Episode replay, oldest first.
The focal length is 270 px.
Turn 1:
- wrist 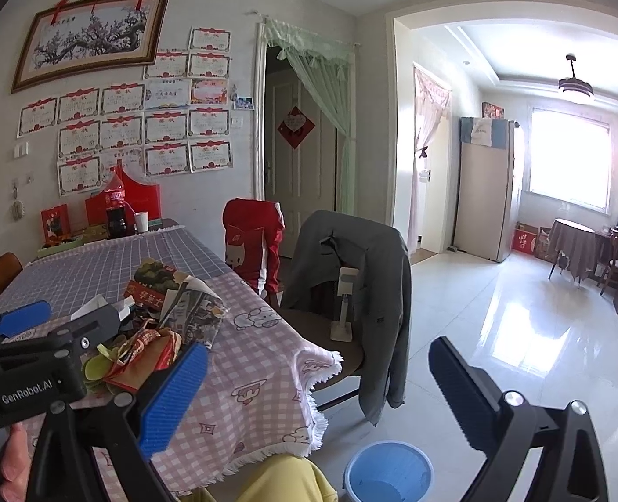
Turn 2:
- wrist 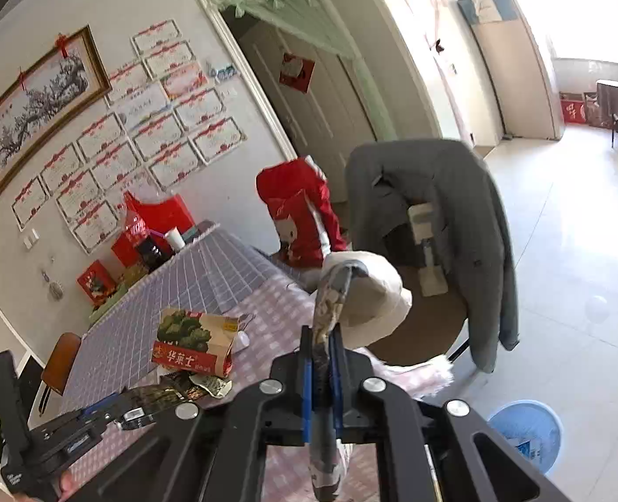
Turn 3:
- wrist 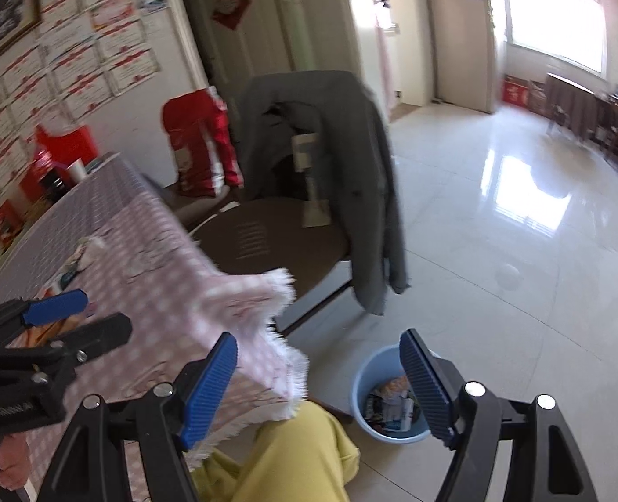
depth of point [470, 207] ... 4.2ft
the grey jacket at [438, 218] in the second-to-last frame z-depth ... 1.8ft
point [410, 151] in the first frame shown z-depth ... 7.0ft
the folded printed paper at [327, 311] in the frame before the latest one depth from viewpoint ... 0.3ft
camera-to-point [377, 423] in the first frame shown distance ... 3.0ft
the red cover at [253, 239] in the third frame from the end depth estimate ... 3.9ft
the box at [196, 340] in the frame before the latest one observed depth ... 1.1ft
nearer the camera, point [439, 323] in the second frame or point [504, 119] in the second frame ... Point [439, 323] in the second frame
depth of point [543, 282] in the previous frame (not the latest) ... 2.9ft
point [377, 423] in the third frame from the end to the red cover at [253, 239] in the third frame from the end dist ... 3.1ft
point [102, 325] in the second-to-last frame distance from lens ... 2.7ft
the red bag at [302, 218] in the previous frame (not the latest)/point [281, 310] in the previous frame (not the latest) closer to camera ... Point [281, 310] in the previous frame (not the latest)
